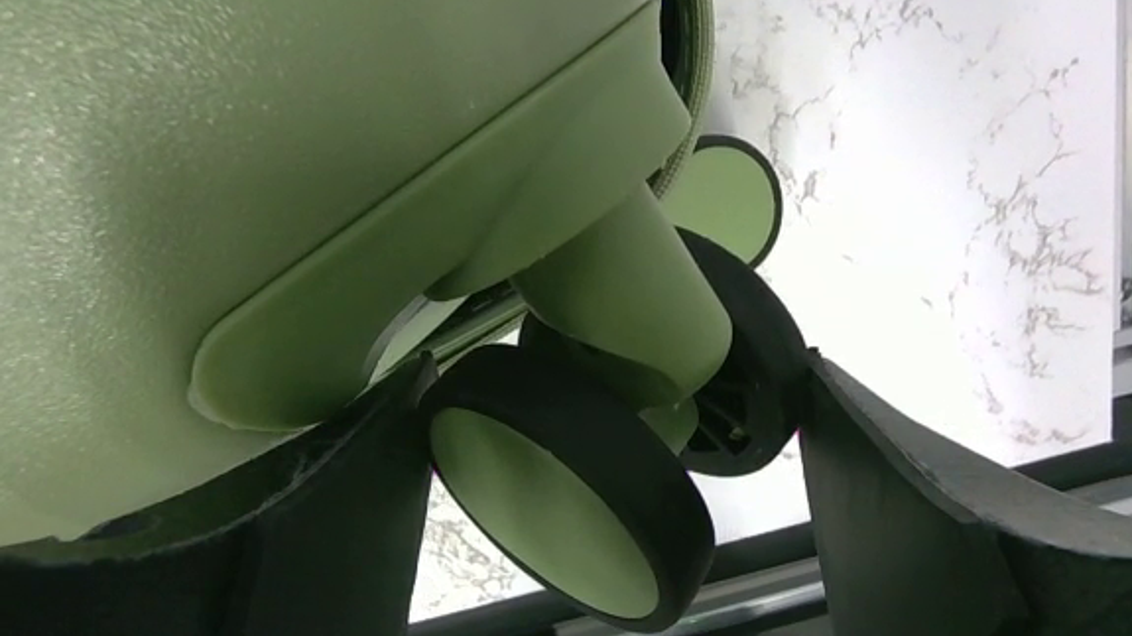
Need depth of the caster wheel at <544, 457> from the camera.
11.0 centimeters, roughly.
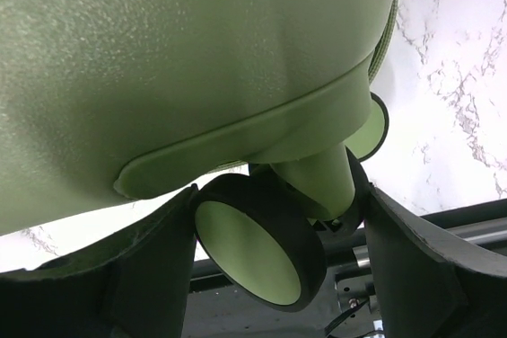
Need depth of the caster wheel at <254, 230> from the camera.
11.2 centimeters, roughly.
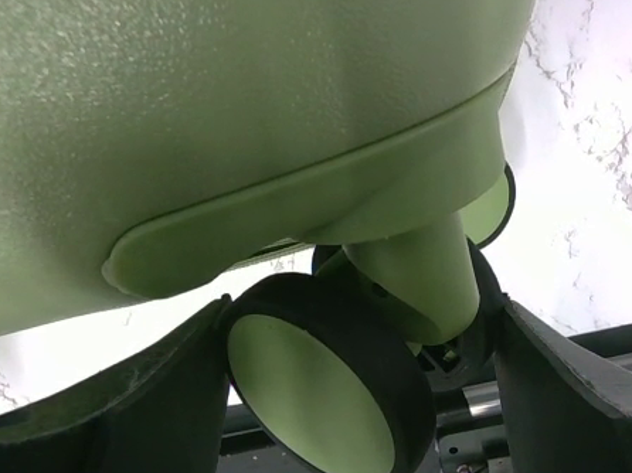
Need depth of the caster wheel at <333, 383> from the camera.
11.3 centimeters, roughly.
